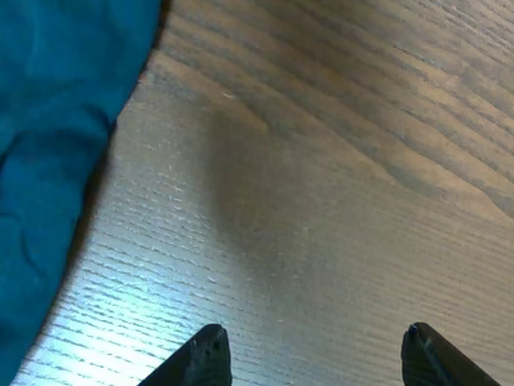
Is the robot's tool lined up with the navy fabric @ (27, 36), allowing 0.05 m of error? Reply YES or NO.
NO
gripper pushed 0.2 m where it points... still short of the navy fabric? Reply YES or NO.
NO
